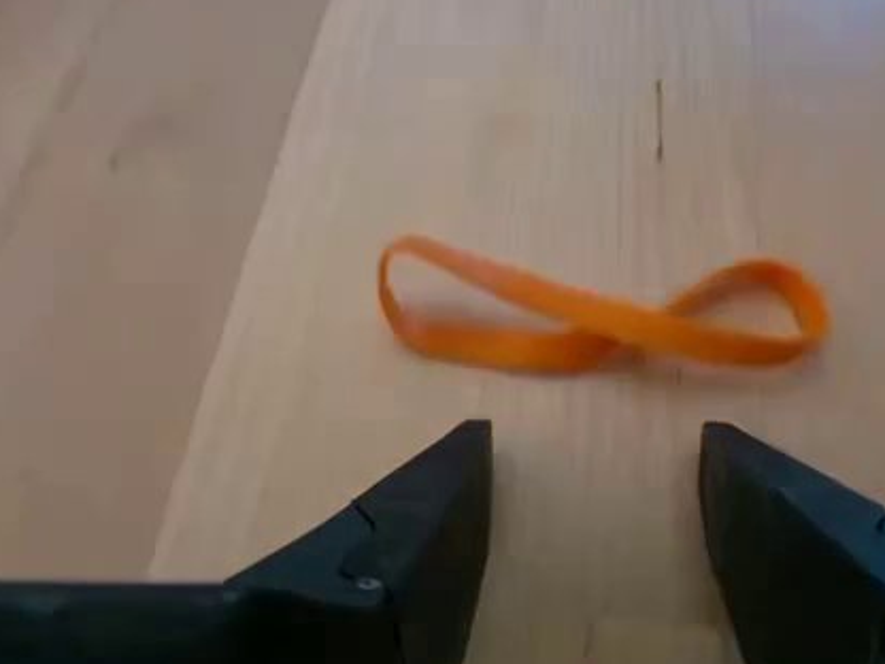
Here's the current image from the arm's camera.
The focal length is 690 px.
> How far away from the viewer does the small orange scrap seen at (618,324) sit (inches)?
Around 4.4 inches.
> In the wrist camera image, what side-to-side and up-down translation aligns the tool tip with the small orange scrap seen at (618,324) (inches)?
Right by 0.1 inches and up by 0.7 inches.
